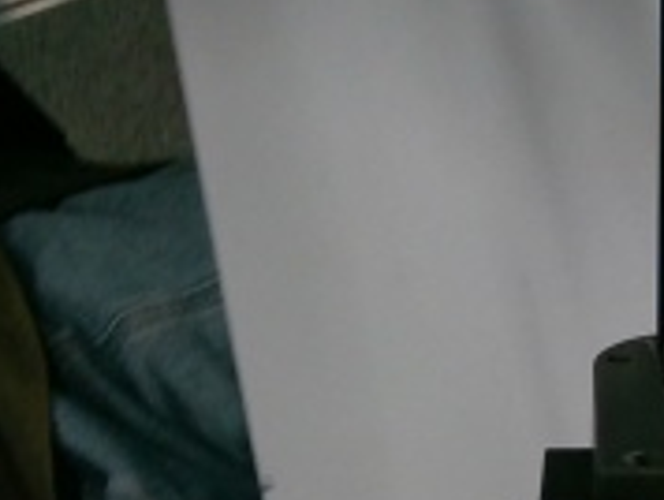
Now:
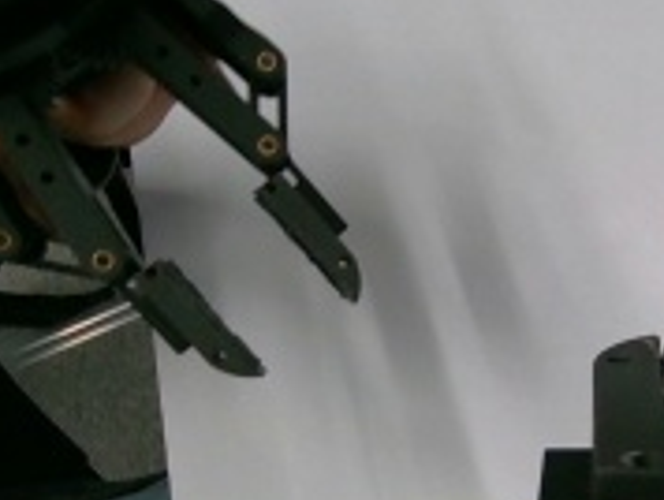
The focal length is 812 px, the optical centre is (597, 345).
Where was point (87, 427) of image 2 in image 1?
[56, 110]
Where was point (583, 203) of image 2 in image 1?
out of view
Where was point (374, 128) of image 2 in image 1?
out of view
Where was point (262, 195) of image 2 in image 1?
out of view
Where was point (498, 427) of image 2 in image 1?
out of view
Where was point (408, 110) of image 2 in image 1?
out of view
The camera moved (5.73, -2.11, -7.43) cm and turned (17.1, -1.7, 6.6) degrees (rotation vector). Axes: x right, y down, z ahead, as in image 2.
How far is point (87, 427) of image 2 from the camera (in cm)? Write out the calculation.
Match in image 1: (56, 110)
Lens distortion: small
Corrected for the turn = (56, 110) rotated by (-17.1, 1.7, -6.6) degrees = (96, 419)
Shift in x = 96 - 87 = 9 px, too small to triangulate
Depth by eye ≈ 120.2 cm
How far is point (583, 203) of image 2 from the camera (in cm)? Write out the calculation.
Match in image 1: out of view, so can't triangulate
Depth by eye ≈ 32.4 cm
